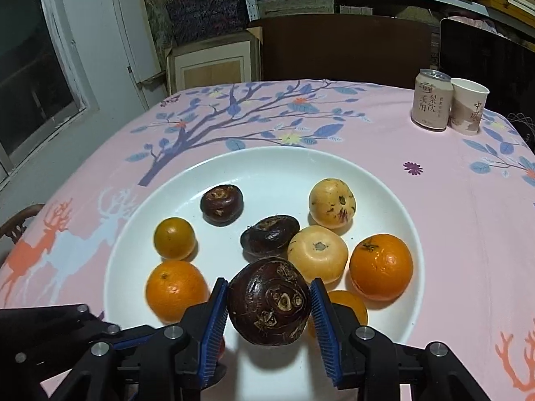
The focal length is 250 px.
Suppose the mandarin at pixel (381,260) is centered in the frame; which way should the camera turn to center the dark brown round fruit at pixel (221,205) instead, right or left?
left
Suppose the mandarin at pixel (381,260) and the dark brown round fruit at pixel (221,205) swapped spots. In the image, which side of the dark brown round fruit at pixel (221,205) would the mandarin at pixel (381,260) then be on: right or left?
left
If you faced the camera, which of your ears, right or left, would be nearer to the yellow fruit at pixel (173,234)?
right
